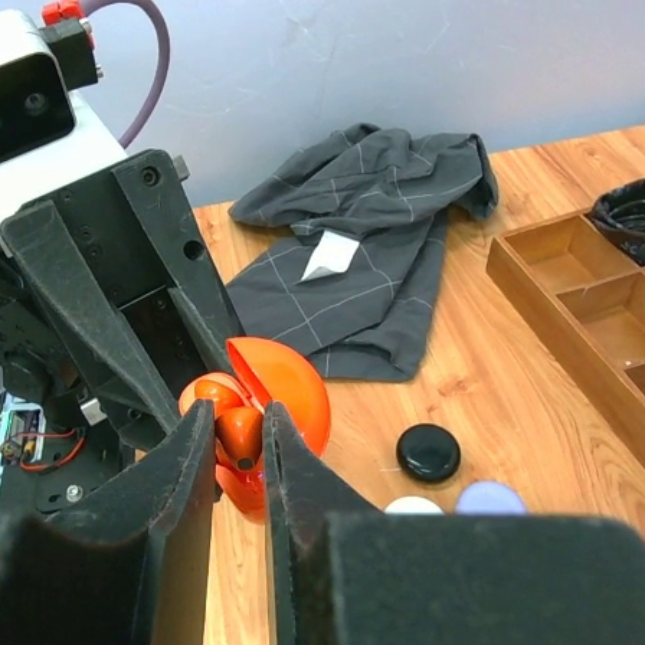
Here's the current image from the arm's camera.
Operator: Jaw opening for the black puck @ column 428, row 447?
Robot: 48 mm.
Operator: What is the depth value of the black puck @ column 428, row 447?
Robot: 434 mm.
